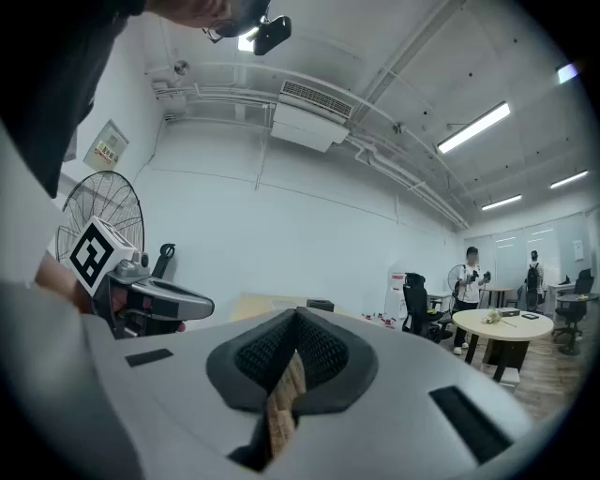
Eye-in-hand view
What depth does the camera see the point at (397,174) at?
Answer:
6.6 feet.
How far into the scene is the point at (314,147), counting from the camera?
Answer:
6.1 feet.
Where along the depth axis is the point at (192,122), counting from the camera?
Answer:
4.9 feet.
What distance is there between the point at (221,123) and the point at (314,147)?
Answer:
4.8 feet.
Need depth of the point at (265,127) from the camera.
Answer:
5.7 feet.
